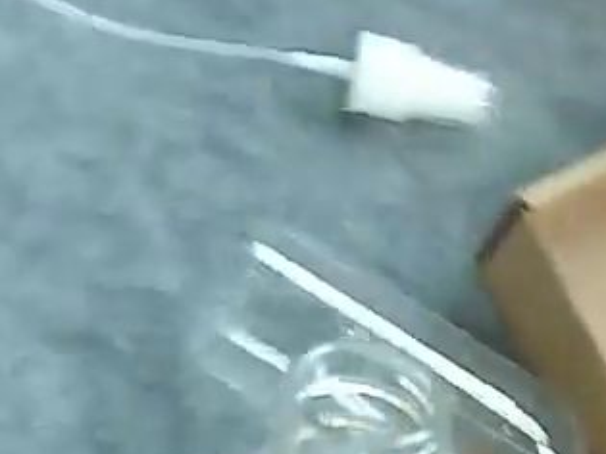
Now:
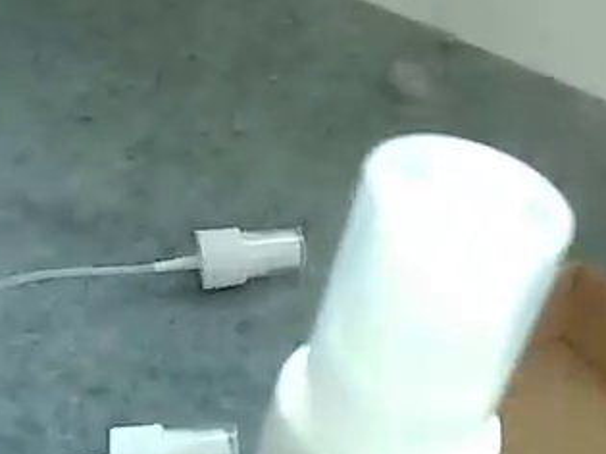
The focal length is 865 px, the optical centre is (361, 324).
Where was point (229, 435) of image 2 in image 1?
[487, 89]
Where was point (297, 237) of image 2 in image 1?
out of view
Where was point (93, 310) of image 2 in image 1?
out of view
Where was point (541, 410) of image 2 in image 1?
out of view
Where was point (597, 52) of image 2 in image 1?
out of view
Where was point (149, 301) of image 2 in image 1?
out of view
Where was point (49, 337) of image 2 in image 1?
out of view
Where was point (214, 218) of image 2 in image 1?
out of view
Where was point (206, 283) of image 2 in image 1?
out of view
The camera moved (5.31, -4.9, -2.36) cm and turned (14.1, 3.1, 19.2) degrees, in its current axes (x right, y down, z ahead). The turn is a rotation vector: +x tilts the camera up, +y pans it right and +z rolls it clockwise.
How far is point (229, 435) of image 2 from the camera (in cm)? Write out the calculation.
In image 1: (487, 89)
Lens distortion: small
Corrected for the turn = (487, 89) rotated by (-14.1, -3.1, -19.2) degrees = (390, 285)
Disparity in x = 390 − 229 = 161 px
Pixels from centre = 390 − 361 = 29 px
Depth = (focal length × move right − pixels from centre × move ahead) ÷ disparity = (865 × 5.31 − 29 × (-2.36)) ÷ 161 = (4593.15 − (-68.44)) ÷ 161 = 4661.59 ÷ 161 = 29.0 cm
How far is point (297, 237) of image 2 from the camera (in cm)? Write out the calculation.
In image 1: out of view, so can't triangulate
Depth ≈ 34.0 cm
